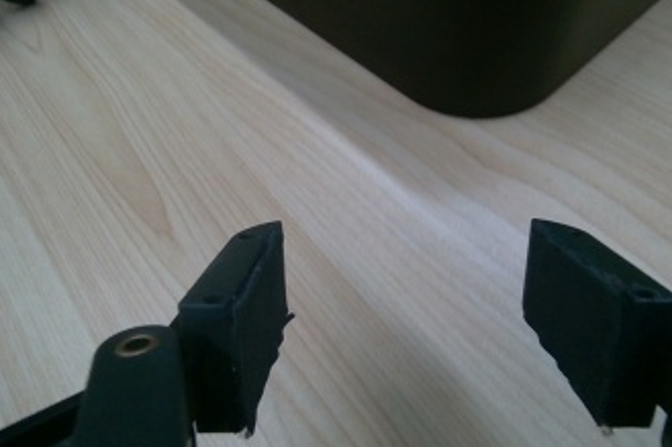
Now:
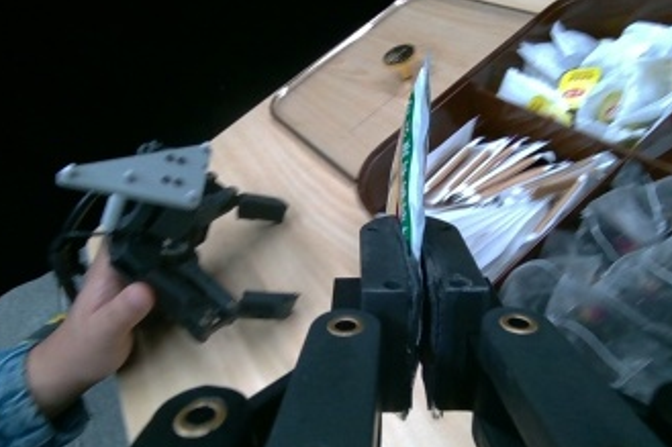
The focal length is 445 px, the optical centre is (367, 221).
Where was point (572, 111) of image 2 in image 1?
out of view
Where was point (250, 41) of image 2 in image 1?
out of view
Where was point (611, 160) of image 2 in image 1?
out of view
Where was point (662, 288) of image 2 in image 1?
out of view
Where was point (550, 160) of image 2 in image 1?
out of view
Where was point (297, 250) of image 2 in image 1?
out of view
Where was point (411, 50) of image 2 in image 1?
out of view
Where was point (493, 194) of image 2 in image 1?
out of view
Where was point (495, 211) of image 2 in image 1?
out of view
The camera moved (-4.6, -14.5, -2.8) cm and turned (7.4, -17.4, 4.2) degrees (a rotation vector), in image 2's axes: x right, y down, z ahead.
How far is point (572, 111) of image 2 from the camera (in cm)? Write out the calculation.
In image 1: out of view, so can't triangulate
Estimated depth ≈ 29.2 cm
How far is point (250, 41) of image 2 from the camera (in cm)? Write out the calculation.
In image 1: out of view, so can't triangulate
Estimated depth ≈ 93.6 cm
